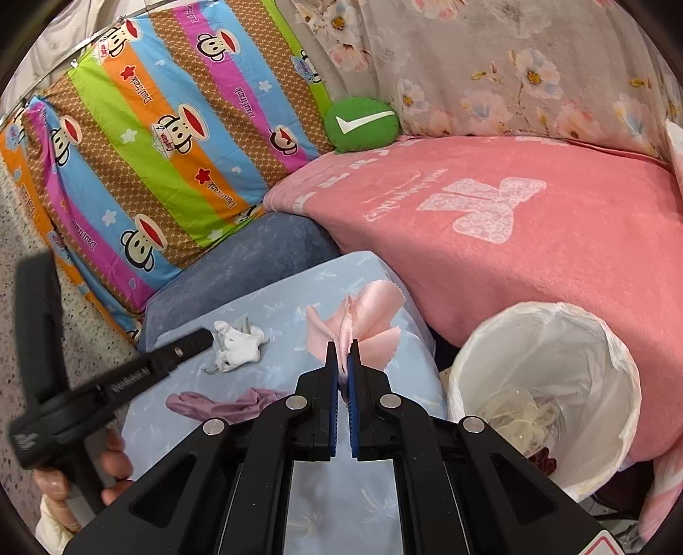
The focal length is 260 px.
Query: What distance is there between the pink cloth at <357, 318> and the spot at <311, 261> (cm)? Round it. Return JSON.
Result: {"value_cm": 74}
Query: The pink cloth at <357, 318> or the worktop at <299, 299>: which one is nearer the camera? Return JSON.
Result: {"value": "pink cloth"}
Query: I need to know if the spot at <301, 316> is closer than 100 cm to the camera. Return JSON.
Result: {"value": true}
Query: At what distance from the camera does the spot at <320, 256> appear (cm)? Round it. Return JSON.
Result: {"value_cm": 88}
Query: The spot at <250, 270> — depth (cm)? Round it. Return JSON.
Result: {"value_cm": 78}
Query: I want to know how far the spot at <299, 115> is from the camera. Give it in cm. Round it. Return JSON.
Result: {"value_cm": 103}
